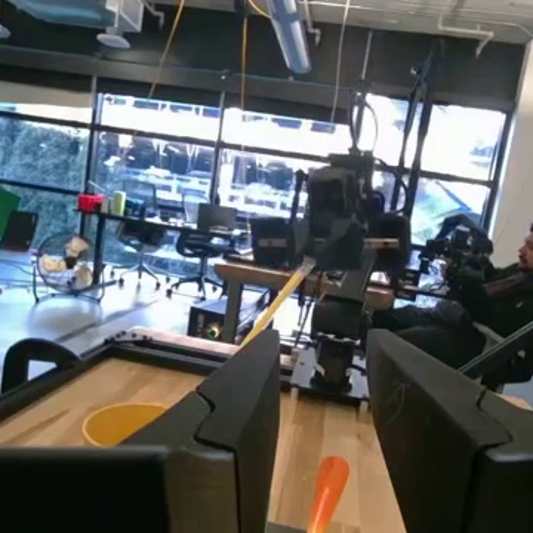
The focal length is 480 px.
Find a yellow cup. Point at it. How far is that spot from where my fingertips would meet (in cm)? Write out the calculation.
Where the fingertips would meet: at (327, 355), depth: about 11.0 cm
Yellow cup: at (120, 419), depth: about 39.0 cm
Forward = object depth - fingertip depth = 39.0 - 11.0 = 28.0 cm
Right of the fingertips: about -14.2 cm
Down from the fingertips: about 10.2 cm
Total distance = sqrt(forward^2 + right^2 + down^2) = sqrt(28.0^2 + (-14.2)^2 + 10.2^2) = 33.0 cm
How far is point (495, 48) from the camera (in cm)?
402.3
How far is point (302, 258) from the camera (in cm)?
51.4
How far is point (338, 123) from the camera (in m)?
4.36
